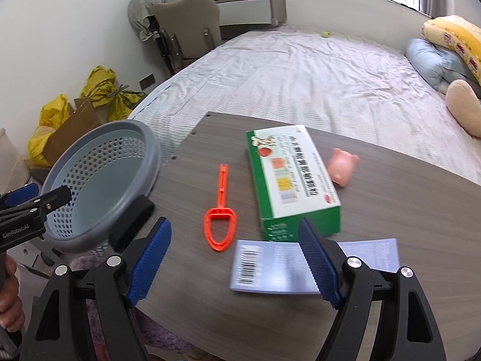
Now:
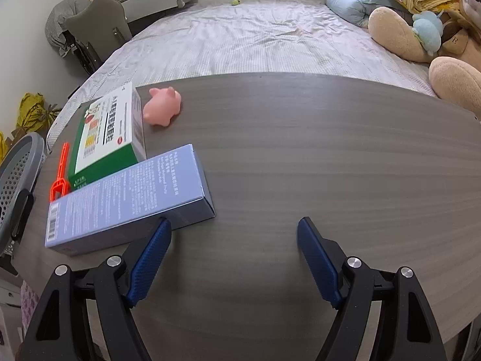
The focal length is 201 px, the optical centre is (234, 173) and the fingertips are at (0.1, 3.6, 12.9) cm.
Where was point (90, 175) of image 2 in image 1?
[292, 225]
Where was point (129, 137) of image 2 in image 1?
[337, 199]
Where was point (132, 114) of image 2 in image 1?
[325, 171]
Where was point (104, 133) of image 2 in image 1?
[302, 182]
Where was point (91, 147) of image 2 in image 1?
[289, 193]
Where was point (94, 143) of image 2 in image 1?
[293, 190]
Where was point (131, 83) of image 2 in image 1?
[305, 128]
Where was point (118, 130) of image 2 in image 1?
[320, 185]
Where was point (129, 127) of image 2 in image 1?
[331, 187]
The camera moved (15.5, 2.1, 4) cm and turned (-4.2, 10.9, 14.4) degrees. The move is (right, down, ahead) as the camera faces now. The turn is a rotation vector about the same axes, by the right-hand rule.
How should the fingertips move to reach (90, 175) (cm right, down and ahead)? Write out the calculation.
Same point in image 1: (292, 225)
Lens distortion: too large to triangulate
Estimated depth ≈ 14.4 cm
Right of the camera ≈ -12.7 cm
Down from the camera ≈ 0.2 cm
From the fingertips = (right, down, depth) − fingertips = (-12.7, 0.2, 14.4) − (0.1, 3.6, 12.9) = (-12.8, -3.4, 1.5) cm
Would the fingertips close on that exact spot? no
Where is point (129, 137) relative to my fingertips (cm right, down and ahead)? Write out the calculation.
Same point in image 1: (337, 199)
Lens distortion: too large to triangulate
Estimated depth ≈ 15.1 cm
Right of the camera ≈ -8.8 cm
Down from the camera ≈ -3.0 cm
From the fingertips = (right, down, depth) − fingertips = (-8.8, -3.0, 15.1) − (0.1, 3.6, 12.9) = (-8.9, -6.6, 2.2) cm
Would the fingertips close on that exact spot? no
